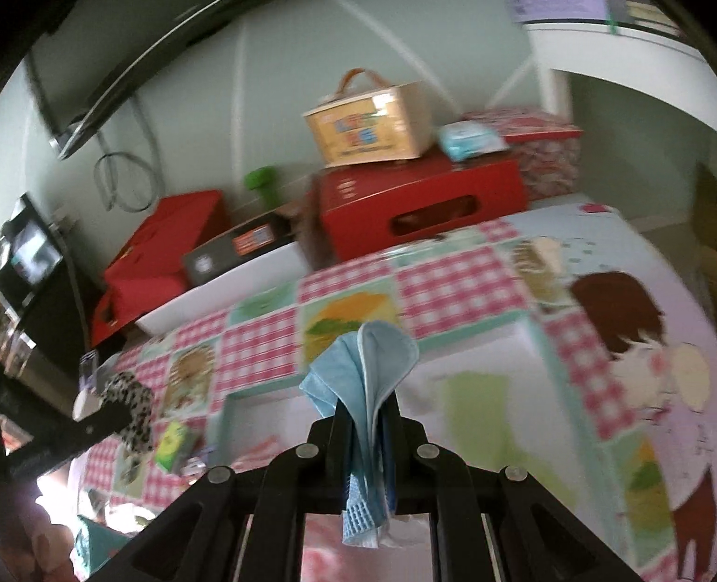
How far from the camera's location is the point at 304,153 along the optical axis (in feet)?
1.964

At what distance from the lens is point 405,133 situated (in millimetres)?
415

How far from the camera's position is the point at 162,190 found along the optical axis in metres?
0.595

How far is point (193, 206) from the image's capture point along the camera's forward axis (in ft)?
1.824

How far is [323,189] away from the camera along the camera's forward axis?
505mm

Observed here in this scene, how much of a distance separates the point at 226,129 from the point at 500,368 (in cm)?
69.4

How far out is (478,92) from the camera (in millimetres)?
503

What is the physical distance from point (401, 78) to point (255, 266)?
497 millimetres

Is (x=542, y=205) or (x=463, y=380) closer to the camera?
(x=463, y=380)

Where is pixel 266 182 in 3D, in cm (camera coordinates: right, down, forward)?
(-20.5, -24.7, 58.7)

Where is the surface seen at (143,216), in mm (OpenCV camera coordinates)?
(-592, -225, 614)

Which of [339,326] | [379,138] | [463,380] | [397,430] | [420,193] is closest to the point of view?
[397,430]

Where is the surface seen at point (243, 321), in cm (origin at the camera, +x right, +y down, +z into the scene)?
(-15.8, 3.9, 37.1)

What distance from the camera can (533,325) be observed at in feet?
0.682

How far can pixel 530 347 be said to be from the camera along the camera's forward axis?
20.9cm

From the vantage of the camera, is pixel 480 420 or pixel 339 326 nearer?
pixel 480 420

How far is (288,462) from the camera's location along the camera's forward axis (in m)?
0.070

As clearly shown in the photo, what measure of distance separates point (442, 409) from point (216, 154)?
69.3 cm

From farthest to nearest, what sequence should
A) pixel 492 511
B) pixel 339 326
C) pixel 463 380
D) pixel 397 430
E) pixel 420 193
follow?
pixel 420 193, pixel 339 326, pixel 463 380, pixel 397 430, pixel 492 511

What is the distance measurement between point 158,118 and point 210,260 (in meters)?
0.458

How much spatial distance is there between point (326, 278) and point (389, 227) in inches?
5.31

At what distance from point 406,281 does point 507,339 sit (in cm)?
13.2

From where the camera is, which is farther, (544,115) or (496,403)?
(544,115)
